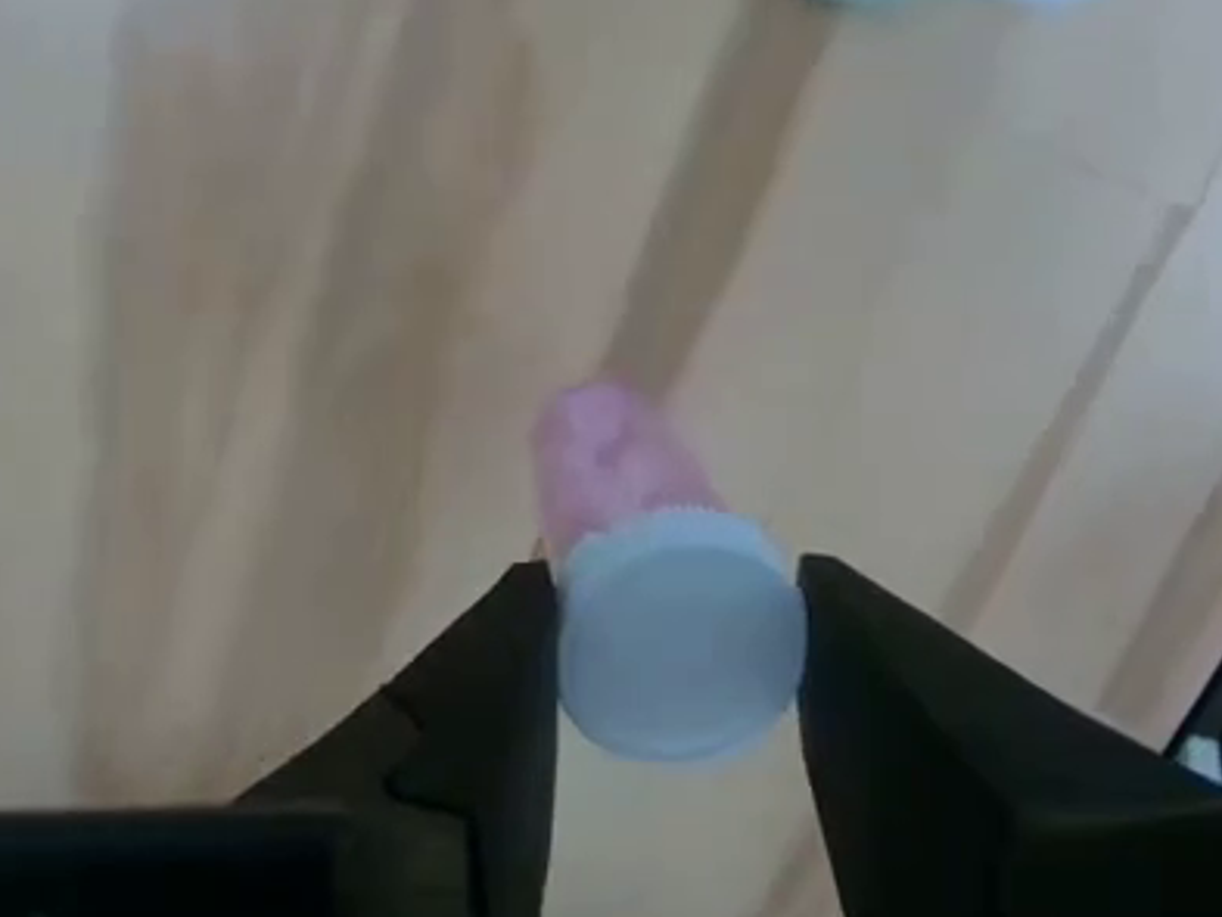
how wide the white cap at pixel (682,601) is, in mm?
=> I'd put it at 23 mm.
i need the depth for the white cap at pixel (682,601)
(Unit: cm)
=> Estimated at 9.4 cm.
